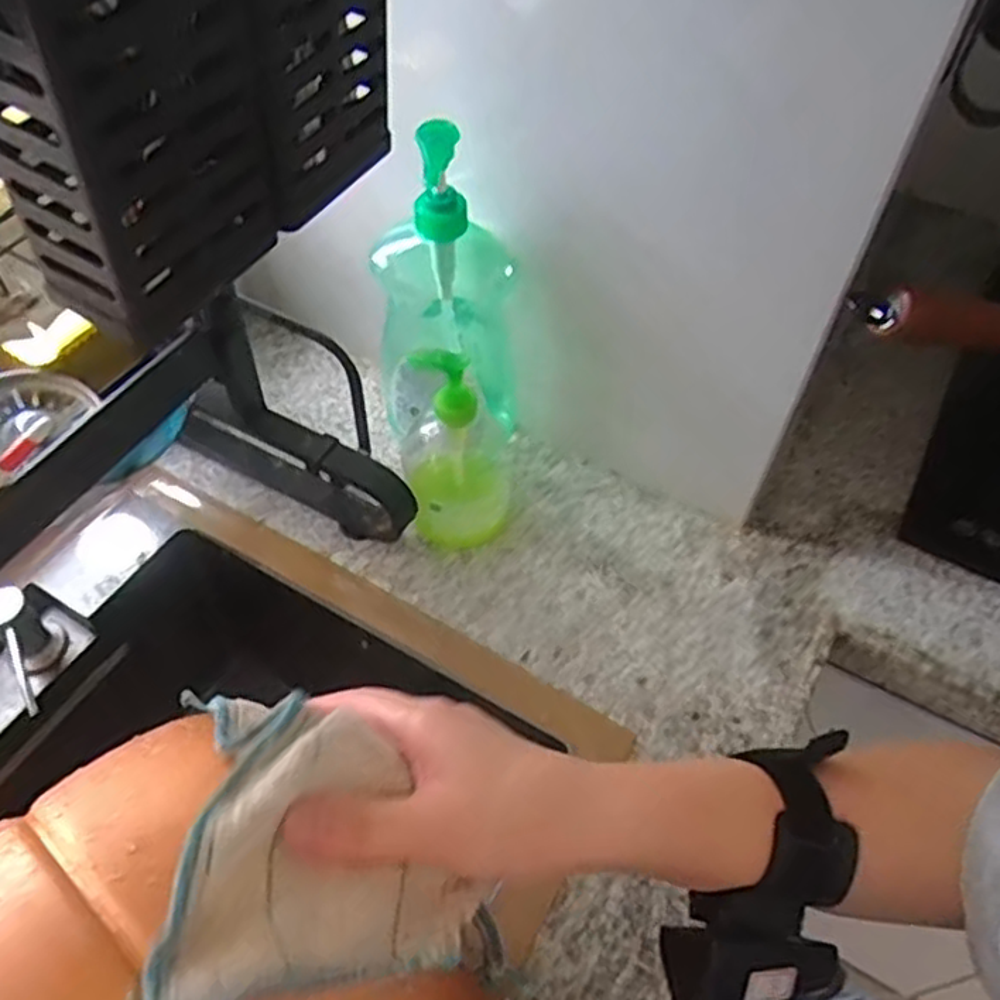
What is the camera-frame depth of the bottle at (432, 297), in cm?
62.9
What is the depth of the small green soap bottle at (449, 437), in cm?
61.6
